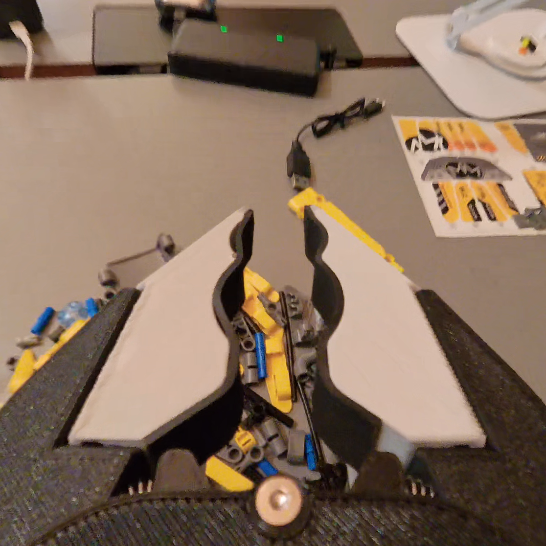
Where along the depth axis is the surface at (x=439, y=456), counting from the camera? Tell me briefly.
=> Maybe 6.2 cm.
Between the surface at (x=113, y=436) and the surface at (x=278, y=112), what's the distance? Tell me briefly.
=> About 30.9 cm.
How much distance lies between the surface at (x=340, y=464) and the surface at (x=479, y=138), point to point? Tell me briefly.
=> Roughly 29.3 cm.
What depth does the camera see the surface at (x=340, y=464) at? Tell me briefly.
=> Around 19.6 cm.
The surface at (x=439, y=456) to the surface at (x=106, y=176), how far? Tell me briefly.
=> My estimate is 27.6 cm.
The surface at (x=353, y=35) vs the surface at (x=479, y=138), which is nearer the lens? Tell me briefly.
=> Looks like the surface at (x=479, y=138).
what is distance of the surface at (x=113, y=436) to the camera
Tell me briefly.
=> About 6.6 cm from the camera.
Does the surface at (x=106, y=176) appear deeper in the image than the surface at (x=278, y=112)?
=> Nope.
